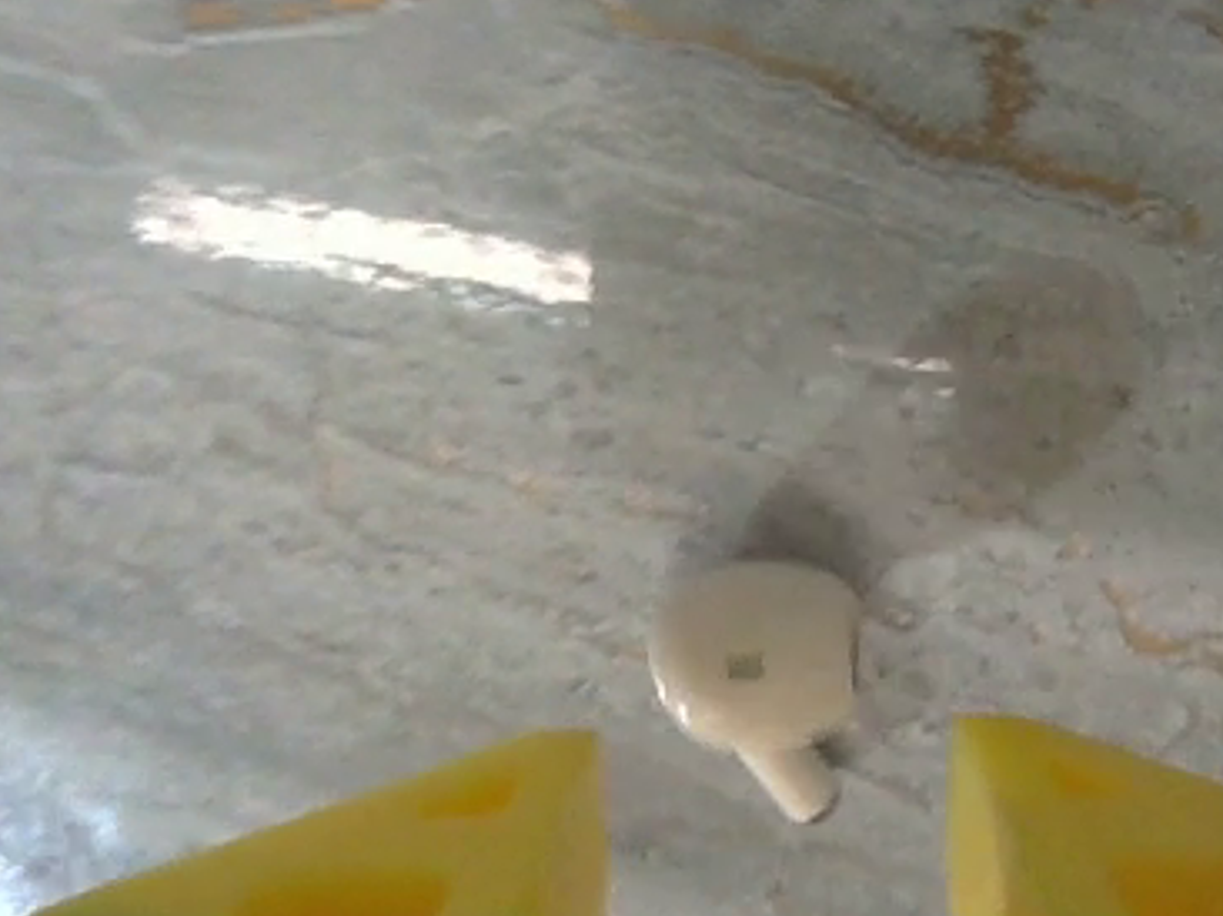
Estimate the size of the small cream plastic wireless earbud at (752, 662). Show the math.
Physical span ≈ 2.0 cm
Edge pixels: (748, 772), (756, 558)
Apparent span = sqrt((756 - 748)^2 + (772 - 558)^2) = 214 px
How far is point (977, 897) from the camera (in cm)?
8.4
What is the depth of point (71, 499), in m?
0.12
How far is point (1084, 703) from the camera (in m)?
0.12
